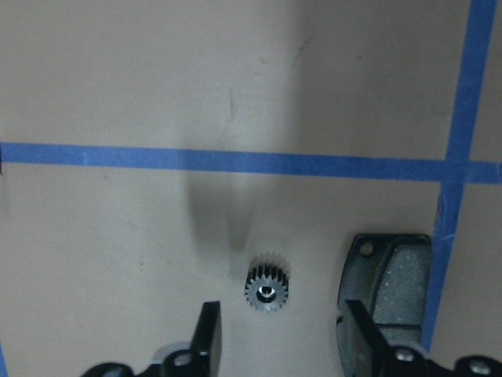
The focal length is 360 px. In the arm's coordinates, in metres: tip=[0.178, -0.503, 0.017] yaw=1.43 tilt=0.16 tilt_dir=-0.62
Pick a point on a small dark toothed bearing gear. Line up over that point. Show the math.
Small dark toothed bearing gear: pixel (265, 290)
Going straight down, the gripper lands at: (281, 297)
Error right in the picture ≈ -0.007 m
Error up in the picture ≈ 0.002 m
Picture right, in the arm's axes = (cos(yaw), sin(yaw)) = (cos(1.43), sin(1.43)) = (0.140, 0.990)
Picture up, in the arm's axes = (-sin(yaw), cos(yaw)) = (-0.990, 0.140)
Move = error right · picture right + error up · picture up = -0.007 · (0.140, 0.990) + 0.002 · (-0.990, 0.140) = (-0.003, -0.007) m
Goal = tip + move = (0.178, -0.503) + (-0.003, -0.007) = (0.175, -0.510) m
Length of the move = √((-0.003)² + (-0.007)²) = 0.008 m
Lined up before moving (within 0.02 m)? 0.008 < 0.02, so yes
